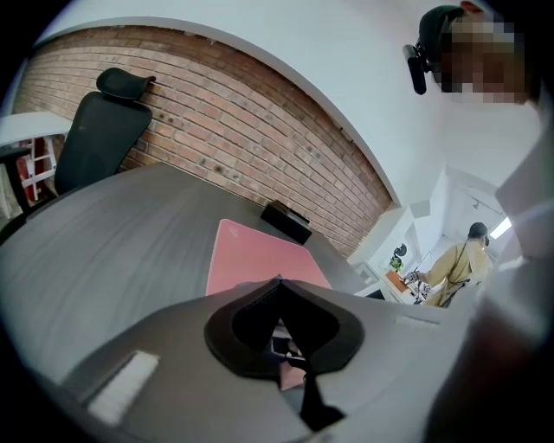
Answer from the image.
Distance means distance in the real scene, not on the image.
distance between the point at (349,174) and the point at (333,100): 52.0 centimetres
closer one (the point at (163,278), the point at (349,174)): the point at (163,278)
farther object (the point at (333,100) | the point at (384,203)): the point at (384,203)
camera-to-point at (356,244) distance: 129.9 centimetres
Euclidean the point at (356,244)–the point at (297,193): 98.5 centimetres
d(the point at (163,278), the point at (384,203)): 164.6 centimetres
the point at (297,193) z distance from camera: 82.1 centimetres
